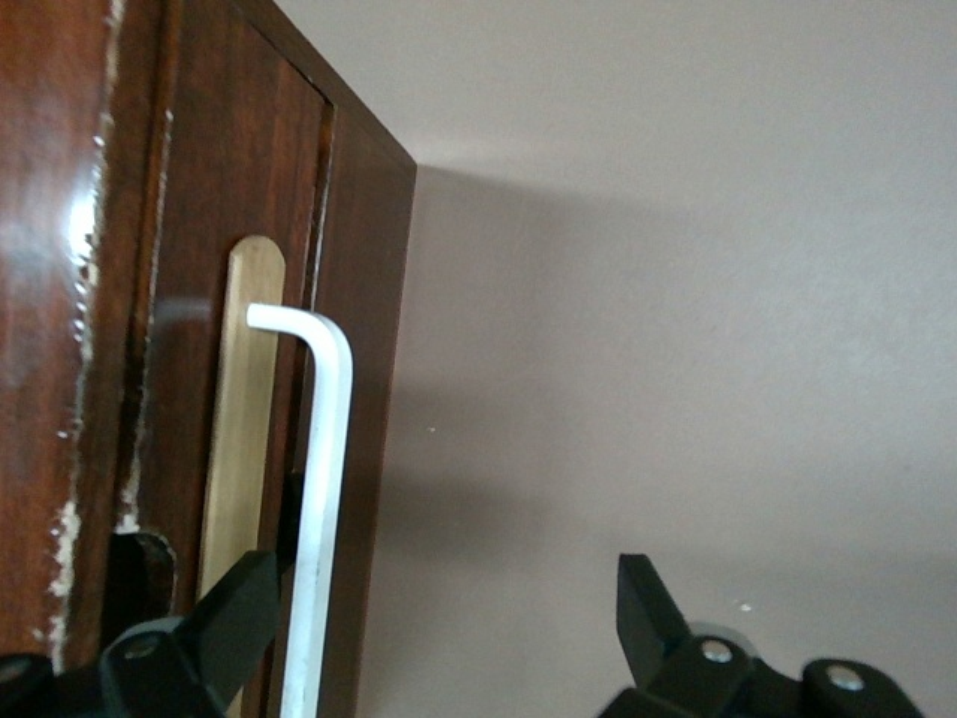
1. Sighting down the gripper, is the handle located at (326,495) within 2.1cm of that line?
No
2. How far is it, along the gripper's heading, from the fingertips to the handle located at (326,495)?
1.3cm
